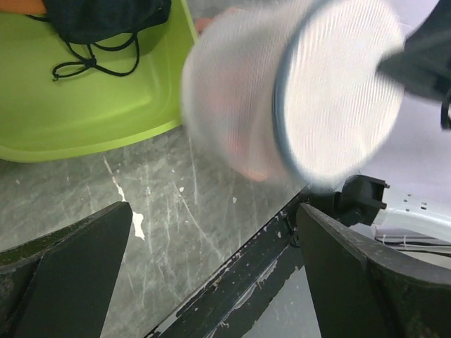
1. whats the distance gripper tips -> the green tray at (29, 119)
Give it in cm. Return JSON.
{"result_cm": 26.4}
